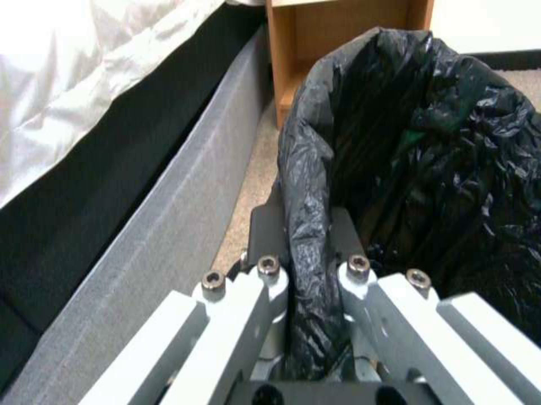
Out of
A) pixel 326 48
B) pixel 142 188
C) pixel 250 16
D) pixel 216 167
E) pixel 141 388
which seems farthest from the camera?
pixel 326 48

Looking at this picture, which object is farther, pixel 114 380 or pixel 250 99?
pixel 250 99

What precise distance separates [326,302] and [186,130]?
514 mm

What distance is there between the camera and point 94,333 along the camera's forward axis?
0.324 meters

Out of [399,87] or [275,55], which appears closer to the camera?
[399,87]

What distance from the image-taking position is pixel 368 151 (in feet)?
0.599

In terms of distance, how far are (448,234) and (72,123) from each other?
343 mm

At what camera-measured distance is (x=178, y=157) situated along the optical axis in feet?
1.667

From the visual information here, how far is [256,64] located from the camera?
871 millimetres

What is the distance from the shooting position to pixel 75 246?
12.98 inches

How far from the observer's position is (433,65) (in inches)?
6.63

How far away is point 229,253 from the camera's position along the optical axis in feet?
1.983

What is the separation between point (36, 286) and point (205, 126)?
0.358 meters

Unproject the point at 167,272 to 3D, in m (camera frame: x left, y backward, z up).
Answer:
(0.165, -0.444, -0.087)

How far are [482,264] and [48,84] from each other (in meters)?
0.368

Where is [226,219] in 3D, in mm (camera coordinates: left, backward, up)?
(99, -639, -32)

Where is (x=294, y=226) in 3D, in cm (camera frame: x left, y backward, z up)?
(-0.9, -10.4, -0.7)

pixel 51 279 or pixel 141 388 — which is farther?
pixel 51 279

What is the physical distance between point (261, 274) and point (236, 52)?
2.568 ft

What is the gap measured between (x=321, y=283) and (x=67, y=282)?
0.349 meters

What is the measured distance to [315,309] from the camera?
3.56 inches

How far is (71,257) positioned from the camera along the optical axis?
32.6 cm

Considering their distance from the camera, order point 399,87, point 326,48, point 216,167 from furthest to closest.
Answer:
point 326,48
point 216,167
point 399,87
